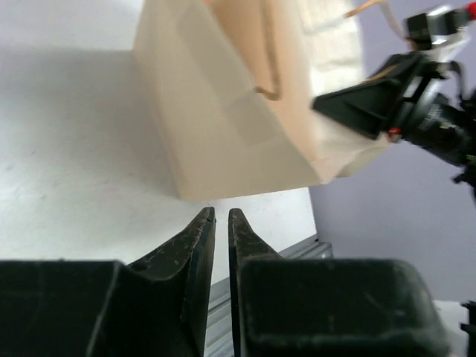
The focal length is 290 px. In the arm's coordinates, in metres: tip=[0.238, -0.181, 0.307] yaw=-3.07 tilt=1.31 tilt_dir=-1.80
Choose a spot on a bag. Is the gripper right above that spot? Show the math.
Bag: pixel (235, 70)
Where the gripper would land: (38, 242)
Error right in the image ≈ 0.054 m
Error up in the image ≈ 0.137 m
Image right, in the arm's axes = (cos(yaw), sin(yaw)) = (cos(-3.07), sin(-3.07)) = (-0.997, -0.072)
Image up, in the arm's axes = (-sin(yaw), cos(yaw)) = (0.072, -0.997)
Move = error right · image right + error up · image up = 0.054 · (-0.997, -0.072) + 0.137 · (0.072, -0.997) = (-0.044, -0.140) m
Target = tip + move = (0.238, -0.181) + (-0.044, -0.140) = (0.194, -0.321) m
Distance to move = √((-0.044)² + (-0.140)²) = 0.147 m
Lined up (within 0.02 m)? 0.147 ≥ 0.02, so no
